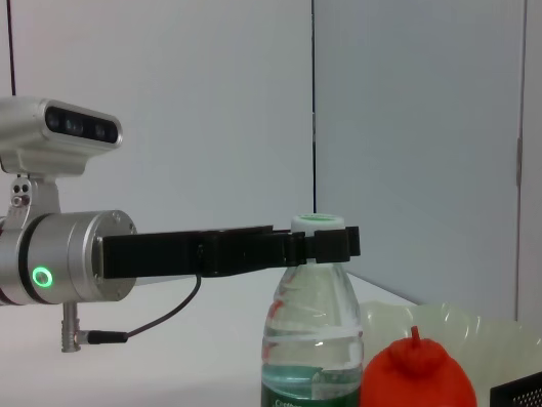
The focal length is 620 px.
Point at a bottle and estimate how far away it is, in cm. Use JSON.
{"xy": [313, 351], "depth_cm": 34.8}
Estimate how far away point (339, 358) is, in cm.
35.3
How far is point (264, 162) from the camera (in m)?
0.92
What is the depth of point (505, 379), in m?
0.52
